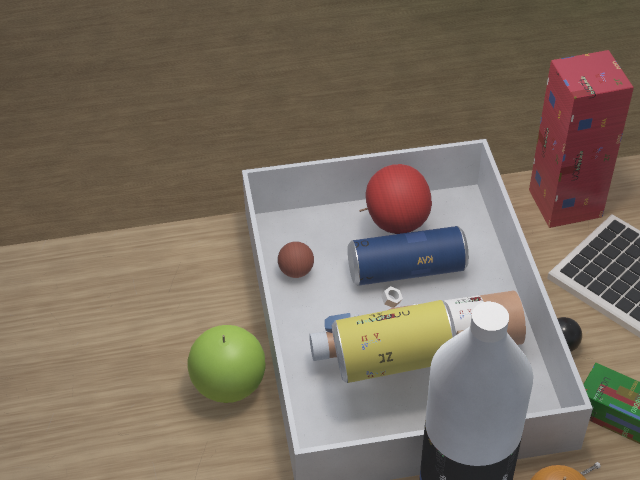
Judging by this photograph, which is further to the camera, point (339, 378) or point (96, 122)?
point (96, 122)

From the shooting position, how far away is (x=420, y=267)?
1355 millimetres

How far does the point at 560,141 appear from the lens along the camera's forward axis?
1352 mm

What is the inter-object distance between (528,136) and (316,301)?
51.91 inches

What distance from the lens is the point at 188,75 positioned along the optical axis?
271.7 centimetres

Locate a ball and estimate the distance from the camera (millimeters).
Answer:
[295,259], 1359 millimeters

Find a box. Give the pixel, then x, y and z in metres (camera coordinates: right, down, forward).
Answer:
(579, 137), at (0.293, -0.116, 1.337)

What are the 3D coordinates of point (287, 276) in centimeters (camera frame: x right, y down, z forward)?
(-3.8, 4.3, 139.1)

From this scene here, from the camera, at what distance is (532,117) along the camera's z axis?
260.8 centimetres

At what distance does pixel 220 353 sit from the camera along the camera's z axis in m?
1.23

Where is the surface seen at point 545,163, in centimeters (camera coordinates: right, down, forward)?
(26.9, -9.1, 141.2)

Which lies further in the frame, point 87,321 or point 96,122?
point 96,122

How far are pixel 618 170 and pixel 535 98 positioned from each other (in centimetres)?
116.8

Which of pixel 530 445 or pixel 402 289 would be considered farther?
pixel 402 289

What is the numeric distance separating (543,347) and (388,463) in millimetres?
235

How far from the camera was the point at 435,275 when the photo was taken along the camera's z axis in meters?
1.39

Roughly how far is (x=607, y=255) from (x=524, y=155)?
115.7cm

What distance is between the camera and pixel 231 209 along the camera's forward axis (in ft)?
7.96

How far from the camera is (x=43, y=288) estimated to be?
1.39 m
